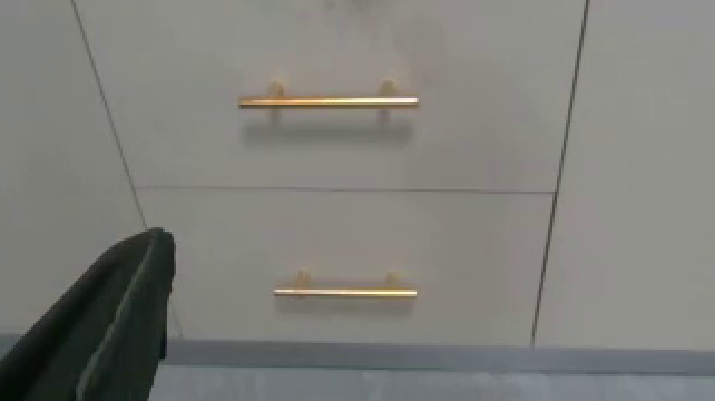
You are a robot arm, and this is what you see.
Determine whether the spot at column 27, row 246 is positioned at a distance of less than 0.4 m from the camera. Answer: no
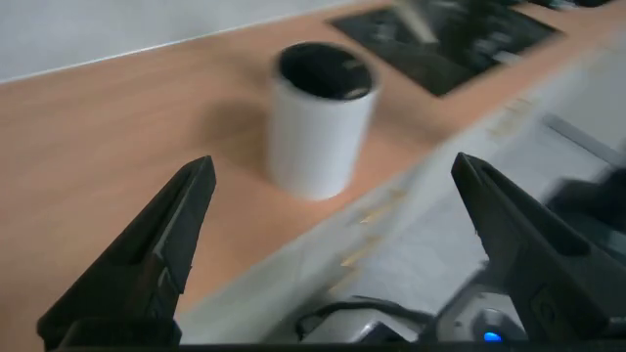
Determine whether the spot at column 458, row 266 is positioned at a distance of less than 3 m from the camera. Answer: yes
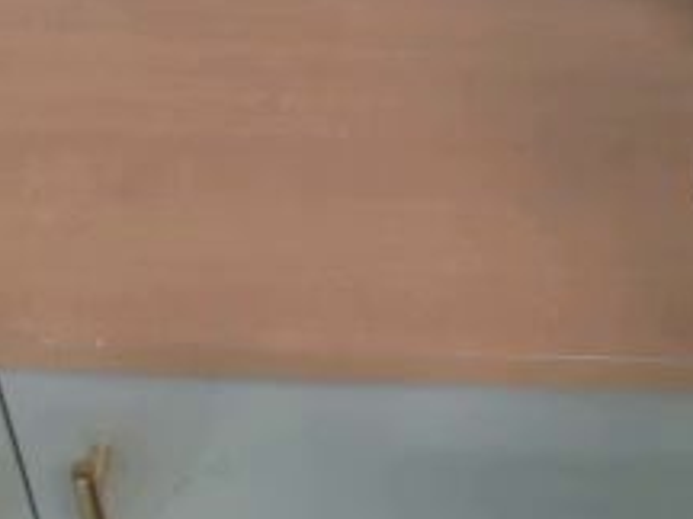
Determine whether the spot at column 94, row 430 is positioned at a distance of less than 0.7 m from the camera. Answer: yes
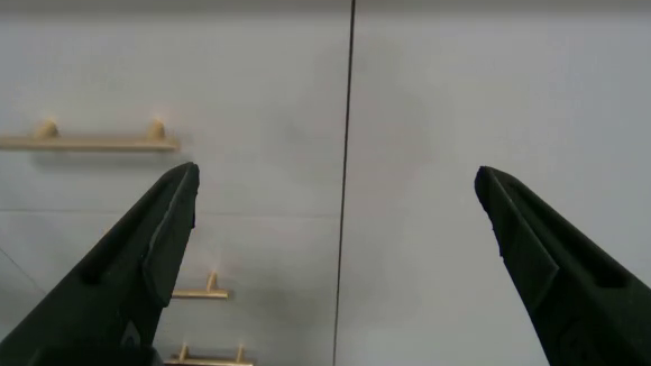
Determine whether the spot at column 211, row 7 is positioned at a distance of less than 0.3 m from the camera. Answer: yes
